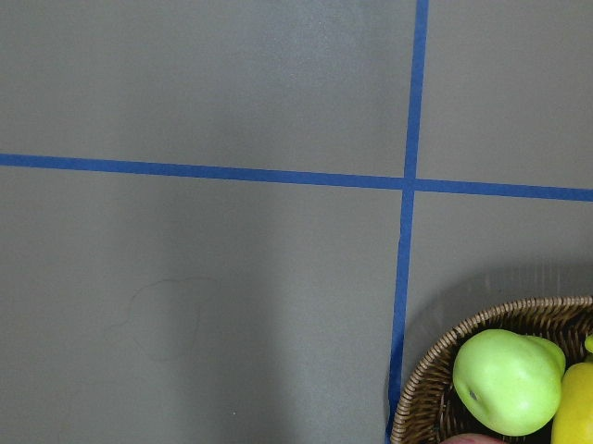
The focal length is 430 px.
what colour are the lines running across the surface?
blue
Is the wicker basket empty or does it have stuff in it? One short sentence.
The basket has several fruit-like items in it.
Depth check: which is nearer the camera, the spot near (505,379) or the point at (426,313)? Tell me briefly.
The spot near (505,379) is closest.
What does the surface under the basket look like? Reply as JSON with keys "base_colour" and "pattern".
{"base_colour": "grey", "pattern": "crossing straight lines forming a grid"}
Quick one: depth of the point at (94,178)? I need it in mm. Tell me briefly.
Estimated at 361 mm.
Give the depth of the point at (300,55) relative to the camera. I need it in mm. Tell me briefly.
Somewhere near 356 mm.
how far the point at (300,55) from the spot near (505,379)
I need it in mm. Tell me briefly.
Roughly 287 mm.
